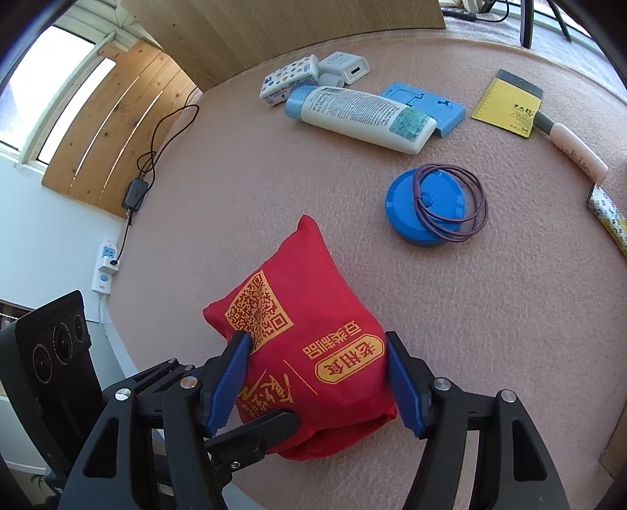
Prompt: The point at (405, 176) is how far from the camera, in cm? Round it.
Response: ~14 centimetres

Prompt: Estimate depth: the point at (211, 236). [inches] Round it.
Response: ~9 inches

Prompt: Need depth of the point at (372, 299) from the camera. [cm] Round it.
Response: ~14 centimetres

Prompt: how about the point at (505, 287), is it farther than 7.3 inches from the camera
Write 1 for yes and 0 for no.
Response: 0

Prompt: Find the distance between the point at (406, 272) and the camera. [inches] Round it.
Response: ~5 inches

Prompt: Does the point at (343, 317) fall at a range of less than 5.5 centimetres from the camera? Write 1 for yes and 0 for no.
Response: 0

